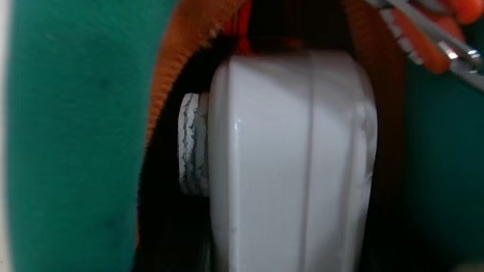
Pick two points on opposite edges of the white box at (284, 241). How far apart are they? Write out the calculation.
Real size ≈ 2.5 cm
Opposite edges: (213, 241), (361, 241)
Size in pixels = 361 - 213 = 148 px
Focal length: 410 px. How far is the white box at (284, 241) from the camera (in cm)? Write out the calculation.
Depth = focal length × real size / size in pixels = 410 × 2.5 / 148 = 6.9 cm
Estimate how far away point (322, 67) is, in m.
0.068
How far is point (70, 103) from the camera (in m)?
0.062
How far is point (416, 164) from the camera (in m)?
0.065
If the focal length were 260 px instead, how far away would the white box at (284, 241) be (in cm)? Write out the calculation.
Depth = focal length × real size / size in pixels = 260 × 2.5 / 148 = 4.4 cm
